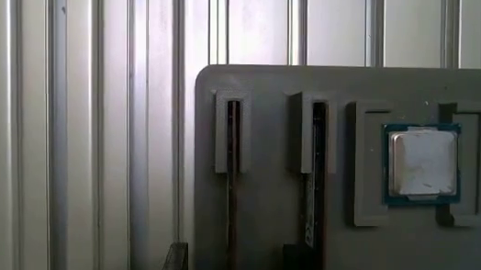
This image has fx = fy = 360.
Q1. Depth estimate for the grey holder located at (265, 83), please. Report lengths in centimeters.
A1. 17 cm

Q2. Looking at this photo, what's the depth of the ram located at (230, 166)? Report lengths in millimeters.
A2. 154 mm

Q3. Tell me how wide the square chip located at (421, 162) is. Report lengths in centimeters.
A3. 3 cm

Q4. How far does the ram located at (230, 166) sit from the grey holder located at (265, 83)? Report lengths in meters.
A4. 0.04 m

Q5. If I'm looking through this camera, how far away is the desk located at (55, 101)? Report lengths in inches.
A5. 7 in

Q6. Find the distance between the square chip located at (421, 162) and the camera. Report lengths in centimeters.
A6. 16 cm

